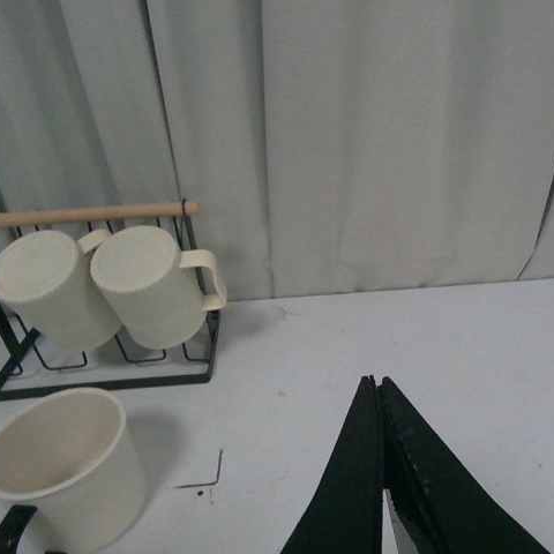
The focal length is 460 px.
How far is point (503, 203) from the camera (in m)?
0.54
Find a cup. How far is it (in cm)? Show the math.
Pixel: (60, 463)
Edges: (17, 416), (139, 514)
Size in pixels = sqrt((139 - 17)^2 + (514 - 416)^2) = 156 px
Real size: about 11.7 cm
Depth = focal length * real size / size in pixels = 460 * 11.7 / 156 = 34.5 cm
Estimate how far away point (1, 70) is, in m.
0.40
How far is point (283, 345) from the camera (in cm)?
53.5
